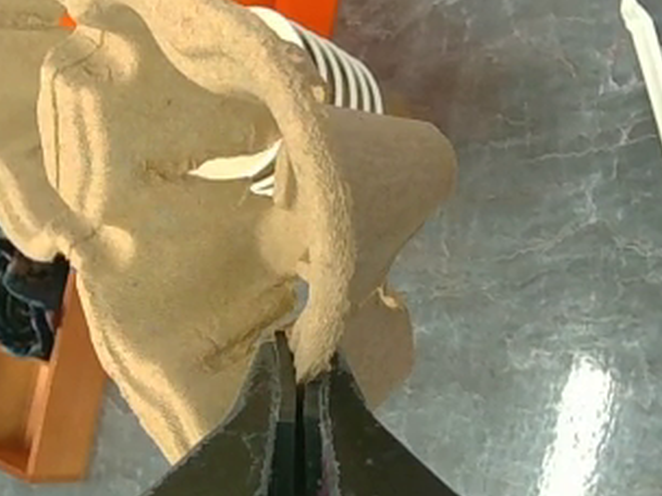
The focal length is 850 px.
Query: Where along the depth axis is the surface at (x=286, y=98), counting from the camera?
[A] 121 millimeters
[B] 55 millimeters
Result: [A]
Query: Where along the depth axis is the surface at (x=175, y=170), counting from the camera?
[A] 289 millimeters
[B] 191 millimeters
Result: [B]
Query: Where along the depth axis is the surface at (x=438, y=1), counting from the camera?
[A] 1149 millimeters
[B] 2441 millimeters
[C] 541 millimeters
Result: [C]
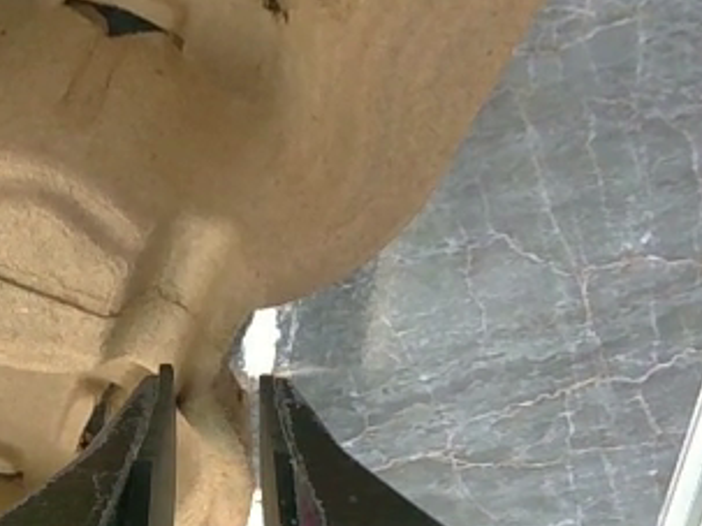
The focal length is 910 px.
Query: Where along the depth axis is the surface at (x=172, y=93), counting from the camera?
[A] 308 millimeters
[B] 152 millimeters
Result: [B]
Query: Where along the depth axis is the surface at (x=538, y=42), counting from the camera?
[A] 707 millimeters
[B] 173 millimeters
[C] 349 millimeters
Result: [B]
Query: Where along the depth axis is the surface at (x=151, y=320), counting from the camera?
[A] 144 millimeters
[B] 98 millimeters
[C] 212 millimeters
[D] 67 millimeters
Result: [A]
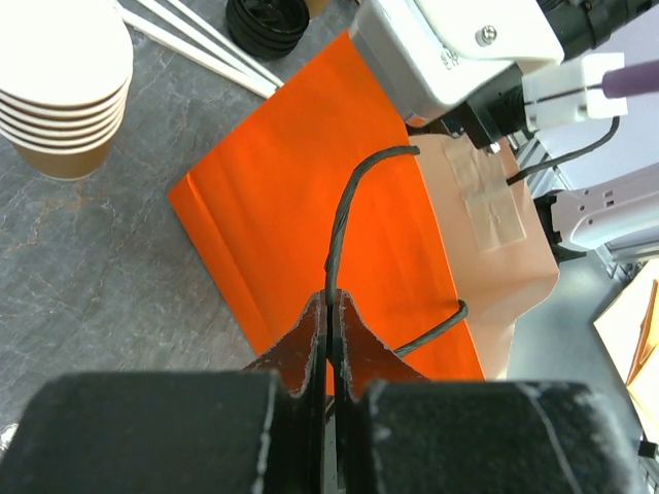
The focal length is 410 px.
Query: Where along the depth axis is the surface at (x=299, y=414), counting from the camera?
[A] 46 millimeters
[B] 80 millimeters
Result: [A]
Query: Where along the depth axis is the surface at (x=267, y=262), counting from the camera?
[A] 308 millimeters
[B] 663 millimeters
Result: [A]
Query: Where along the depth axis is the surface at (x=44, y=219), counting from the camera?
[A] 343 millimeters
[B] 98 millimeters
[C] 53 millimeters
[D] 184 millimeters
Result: [A]
